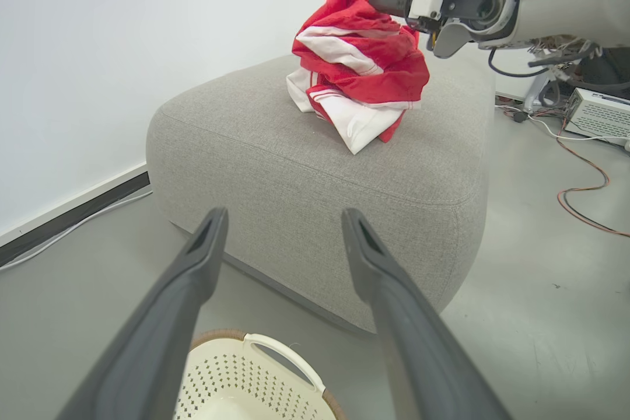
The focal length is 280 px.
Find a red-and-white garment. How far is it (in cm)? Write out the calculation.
Location: (359, 79)
Endpoints: (303, 25), (405, 109)
Size in pixels = √((405 − 303)² + (109 − 25)²) = 132 px
True size ≈ 15.9 cm
Depth = focal length × true size ÷ size in pixels = 280 × 15.9 ÷ 132 = 33.7 cm
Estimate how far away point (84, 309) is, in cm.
51.1
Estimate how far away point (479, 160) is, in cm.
38.3
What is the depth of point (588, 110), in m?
1.220
